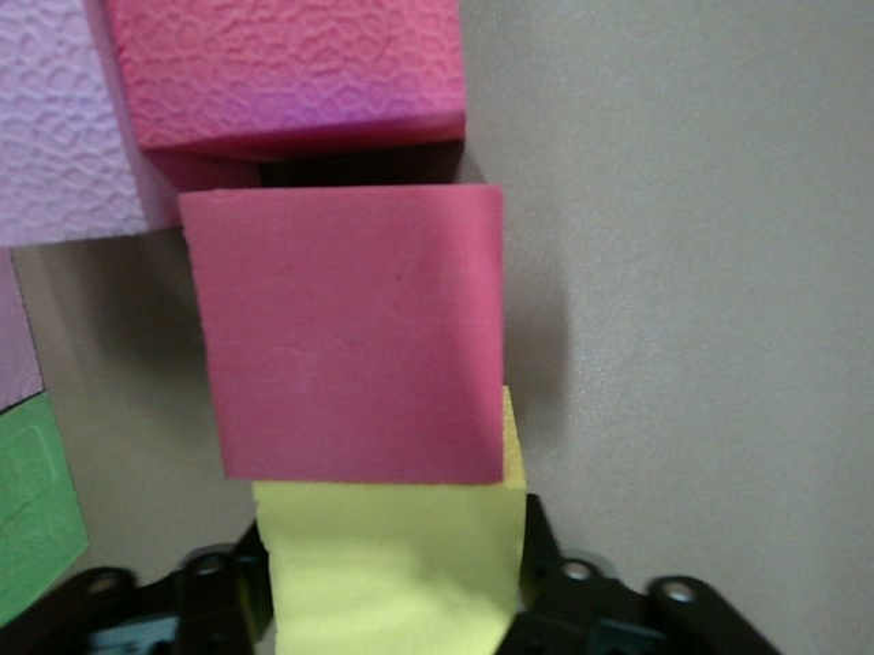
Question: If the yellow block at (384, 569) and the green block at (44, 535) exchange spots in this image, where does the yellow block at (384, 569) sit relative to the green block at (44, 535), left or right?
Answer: left

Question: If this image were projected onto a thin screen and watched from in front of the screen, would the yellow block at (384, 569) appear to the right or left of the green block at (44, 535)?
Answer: right

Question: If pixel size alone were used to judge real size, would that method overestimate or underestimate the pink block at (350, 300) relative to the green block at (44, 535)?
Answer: overestimate

